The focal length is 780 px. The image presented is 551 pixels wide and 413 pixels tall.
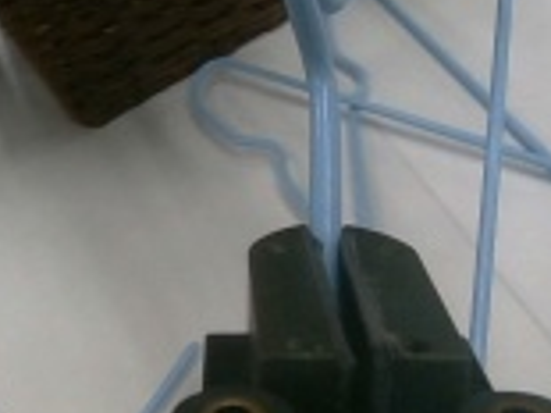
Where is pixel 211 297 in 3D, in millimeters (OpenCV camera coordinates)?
(-26, 37, 314)

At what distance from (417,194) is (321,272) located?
225mm

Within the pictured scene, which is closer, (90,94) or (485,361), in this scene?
(485,361)

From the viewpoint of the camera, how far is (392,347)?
3.06 inches

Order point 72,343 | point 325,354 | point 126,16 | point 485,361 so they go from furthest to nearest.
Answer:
point 126,16
point 72,343
point 485,361
point 325,354

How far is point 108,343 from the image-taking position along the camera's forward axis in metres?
0.315

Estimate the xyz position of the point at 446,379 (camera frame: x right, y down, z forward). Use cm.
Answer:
(1.7, 1.7, 7.6)

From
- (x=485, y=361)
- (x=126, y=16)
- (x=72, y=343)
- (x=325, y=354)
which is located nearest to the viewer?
(x=325, y=354)

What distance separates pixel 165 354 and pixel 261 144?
0.105 meters

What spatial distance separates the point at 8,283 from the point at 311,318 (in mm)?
294

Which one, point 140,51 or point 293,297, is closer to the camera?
point 293,297

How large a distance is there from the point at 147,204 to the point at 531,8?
0.640 ft

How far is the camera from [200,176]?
35.4cm

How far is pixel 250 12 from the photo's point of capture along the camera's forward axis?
38.7 cm

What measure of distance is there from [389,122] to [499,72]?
50 mm

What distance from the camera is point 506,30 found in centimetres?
34.9

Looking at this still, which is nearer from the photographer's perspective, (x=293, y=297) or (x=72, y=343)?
(x=293, y=297)

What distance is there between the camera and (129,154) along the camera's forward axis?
14.81 inches

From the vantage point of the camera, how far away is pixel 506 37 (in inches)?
13.63

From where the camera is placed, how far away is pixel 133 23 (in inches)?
14.40

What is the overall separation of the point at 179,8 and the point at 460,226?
169 mm

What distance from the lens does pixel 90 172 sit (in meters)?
0.377

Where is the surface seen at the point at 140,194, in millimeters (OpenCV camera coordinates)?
(-63, -5, 360)
